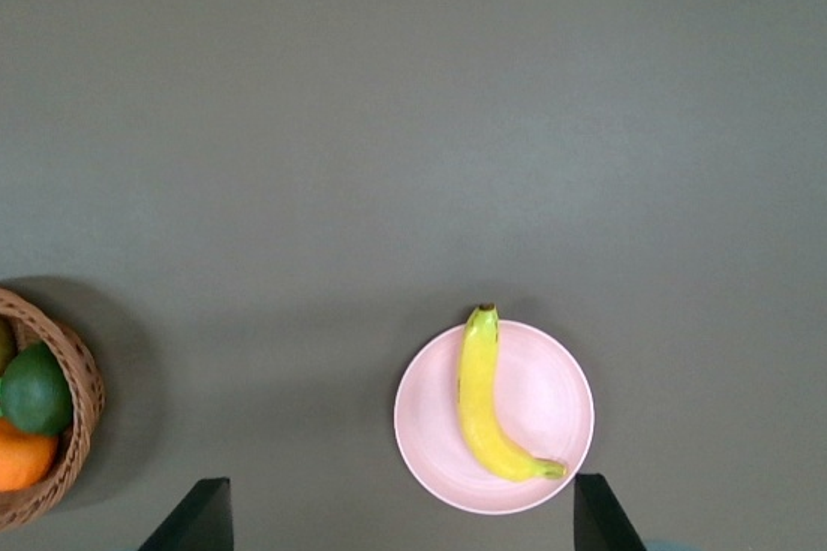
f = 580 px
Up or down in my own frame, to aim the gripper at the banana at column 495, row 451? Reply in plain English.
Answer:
Shift down.
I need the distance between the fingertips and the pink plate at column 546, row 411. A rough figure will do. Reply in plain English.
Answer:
The gap is 45 cm.
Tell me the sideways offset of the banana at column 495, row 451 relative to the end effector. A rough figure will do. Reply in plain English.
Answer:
For the banana at column 495, row 451: 7 cm right.
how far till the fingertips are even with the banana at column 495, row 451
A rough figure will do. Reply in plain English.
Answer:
39 cm ahead.
